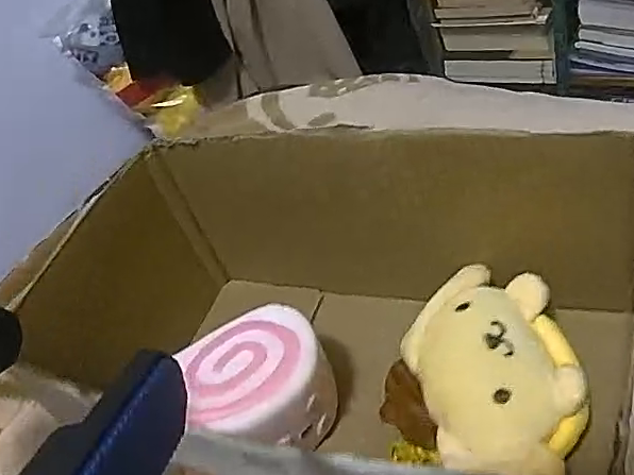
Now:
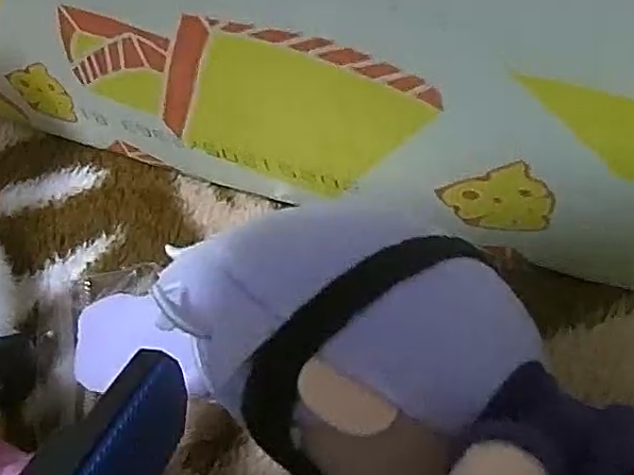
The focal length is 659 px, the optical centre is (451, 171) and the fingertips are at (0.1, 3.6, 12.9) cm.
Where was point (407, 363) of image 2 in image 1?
out of view
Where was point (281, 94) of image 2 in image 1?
out of view
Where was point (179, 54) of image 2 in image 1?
out of view
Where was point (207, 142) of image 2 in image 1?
out of view
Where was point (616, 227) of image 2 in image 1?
out of view
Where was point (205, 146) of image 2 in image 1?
out of view
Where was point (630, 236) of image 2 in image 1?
out of view
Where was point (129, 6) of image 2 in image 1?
[216, 470]
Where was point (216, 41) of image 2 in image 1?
out of view
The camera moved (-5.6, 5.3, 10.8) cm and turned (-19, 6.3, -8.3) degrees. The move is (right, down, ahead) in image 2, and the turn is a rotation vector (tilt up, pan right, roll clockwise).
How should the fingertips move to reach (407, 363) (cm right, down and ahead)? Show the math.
In image 1: out of view, so can't triangulate
Estimated depth ~ 8.8 cm
Right of the camera = (x - centre x) * depth / focal length = (407 - 451) * 8.8 / 659 = -0.6 cm
Down from the camera = (y - centre y) * depth / focal length = (363 - 171) * 8.8 / 659 = 2.6 cm
From the fingertips = (right, down, depth) - fingertips = (-0.6, 2.6, 8.8) - (0.1, 3.6, 12.9) = (-0.7, -1.0, -4.1) cm
Between the fingers? no
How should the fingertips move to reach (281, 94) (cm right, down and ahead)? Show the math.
In image 1: out of view, so can't triangulate
Estimated depth ~ 12.3 cm
Right of the camera = (x - centre x) * depth / focal length = (281 - 451) * 12.3 / 659 = -3.2 cm
Down from the camera = (y - centre y) * depth / focal length = (94 - 171) * 12.3 / 659 = -1.4 cm
From the fingertips = (right, down, depth) - fingertips = (-3.2, -1.4, 12.3) - (0.1, 3.6, 12.9) = (-3.3, -5.0, -0.6) cm
Between the fingers? no
